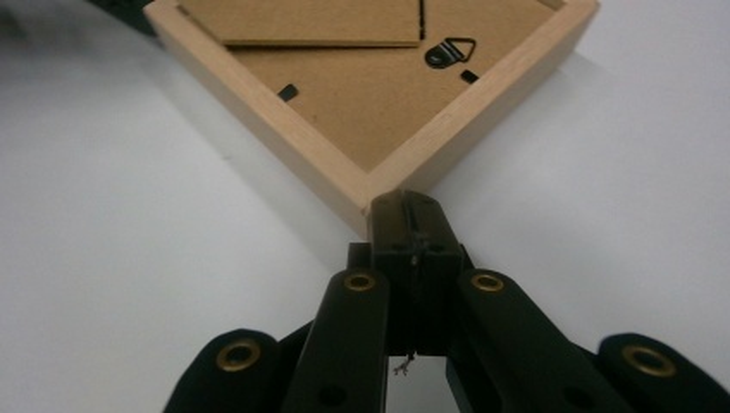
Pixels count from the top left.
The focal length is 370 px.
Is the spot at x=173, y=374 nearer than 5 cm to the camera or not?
No
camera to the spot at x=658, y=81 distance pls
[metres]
0.156 m
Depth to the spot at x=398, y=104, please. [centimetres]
13.9 cm
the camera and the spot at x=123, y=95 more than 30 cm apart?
No
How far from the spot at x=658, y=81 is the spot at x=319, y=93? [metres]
0.142 m
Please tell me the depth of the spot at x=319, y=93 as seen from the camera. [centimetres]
14.1 cm
